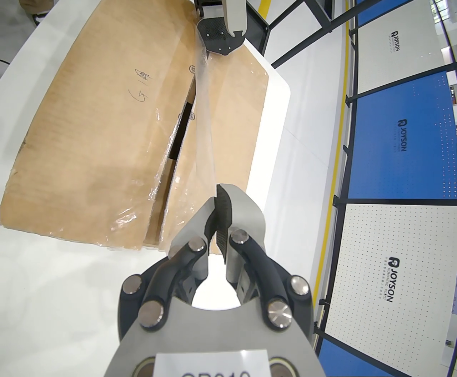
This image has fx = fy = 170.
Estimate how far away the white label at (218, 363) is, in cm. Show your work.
Actual size ~ 3.4 cm
Endpoints: (154, 363), (268, 363)
Size in pixels = 268 - 154 = 114 px
Distance from the camera = focal length * actual size / size in pixels = 170 * 3.4 / 114 = 5.1 cm
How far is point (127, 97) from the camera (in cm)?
16.9
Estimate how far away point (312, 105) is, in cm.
175.3
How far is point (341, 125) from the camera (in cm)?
210.7
